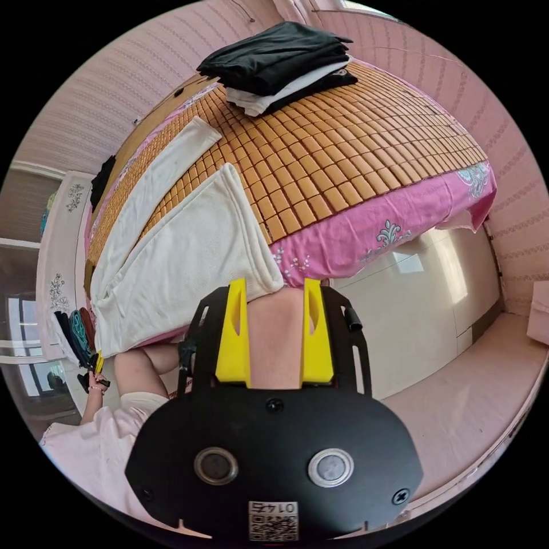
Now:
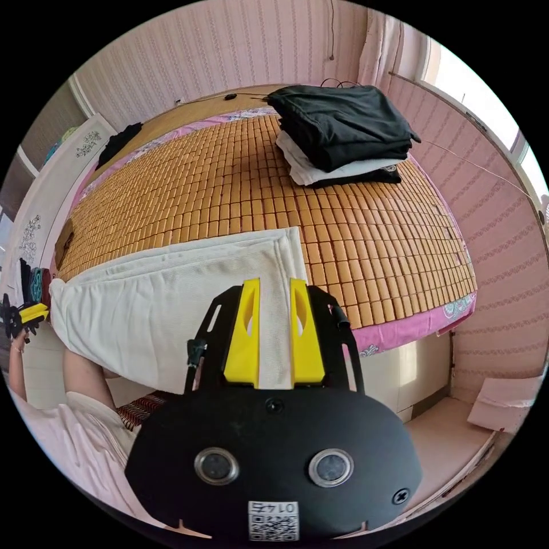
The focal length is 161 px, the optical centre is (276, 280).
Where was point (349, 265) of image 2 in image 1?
[325, 152]
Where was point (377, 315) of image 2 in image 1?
[377, 186]
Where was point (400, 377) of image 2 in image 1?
[450, 294]
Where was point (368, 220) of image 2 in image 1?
[333, 114]
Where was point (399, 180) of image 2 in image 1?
[356, 80]
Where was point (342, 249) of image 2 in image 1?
[314, 142]
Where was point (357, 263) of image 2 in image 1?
[333, 148]
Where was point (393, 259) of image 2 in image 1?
[375, 136]
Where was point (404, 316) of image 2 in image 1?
[411, 182]
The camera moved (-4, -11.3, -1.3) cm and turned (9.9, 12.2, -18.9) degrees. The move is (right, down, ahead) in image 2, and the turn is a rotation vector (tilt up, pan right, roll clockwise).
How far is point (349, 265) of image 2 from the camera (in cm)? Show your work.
Same point in image 1: (325, 152)
Lens distortion: too large to triangulate
Depth by eye ≈ 26.9 cm
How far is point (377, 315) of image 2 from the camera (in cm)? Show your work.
Same point in image 1: (377, 186)
Lens distortion: too large to triangulate
Depth by eye ≈ 24.0 cm
